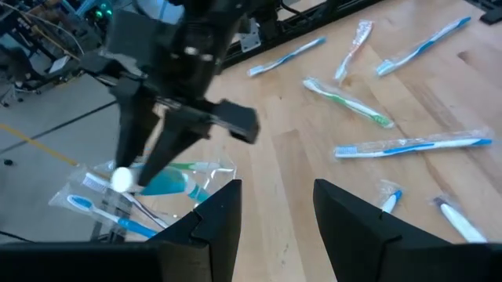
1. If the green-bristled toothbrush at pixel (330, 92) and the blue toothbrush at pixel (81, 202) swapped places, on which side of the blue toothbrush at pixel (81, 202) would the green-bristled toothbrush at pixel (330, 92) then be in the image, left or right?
left
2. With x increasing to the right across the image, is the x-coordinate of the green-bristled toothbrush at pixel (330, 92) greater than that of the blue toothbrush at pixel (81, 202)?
yes
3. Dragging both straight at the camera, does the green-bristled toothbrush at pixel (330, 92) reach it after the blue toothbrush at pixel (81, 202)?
yes
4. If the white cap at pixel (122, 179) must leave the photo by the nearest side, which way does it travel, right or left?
left
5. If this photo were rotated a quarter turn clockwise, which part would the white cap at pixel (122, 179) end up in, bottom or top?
top
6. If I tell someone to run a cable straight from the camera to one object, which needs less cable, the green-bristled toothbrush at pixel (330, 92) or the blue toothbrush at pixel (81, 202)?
the blue toothbrush
